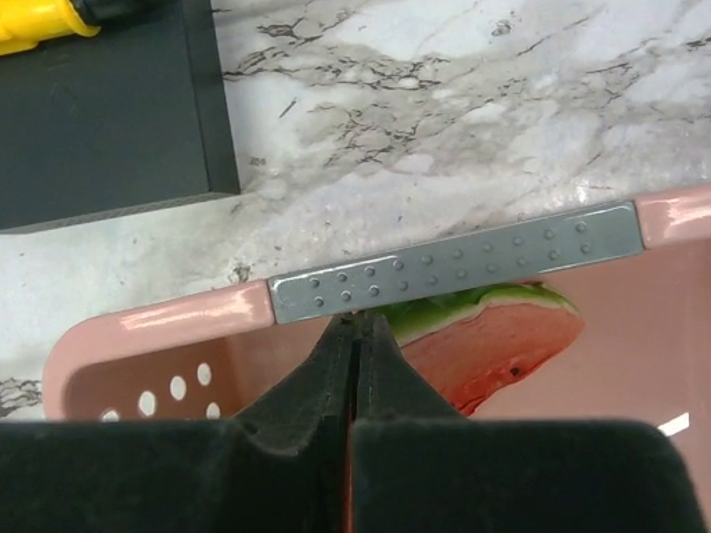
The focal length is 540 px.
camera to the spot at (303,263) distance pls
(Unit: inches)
8.2
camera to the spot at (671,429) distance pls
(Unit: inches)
7.1
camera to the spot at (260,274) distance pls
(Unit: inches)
8.3
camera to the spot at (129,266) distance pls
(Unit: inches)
8.8
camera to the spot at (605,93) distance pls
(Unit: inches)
7.0
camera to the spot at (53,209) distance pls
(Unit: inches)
7.9
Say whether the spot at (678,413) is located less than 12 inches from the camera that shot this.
Yep
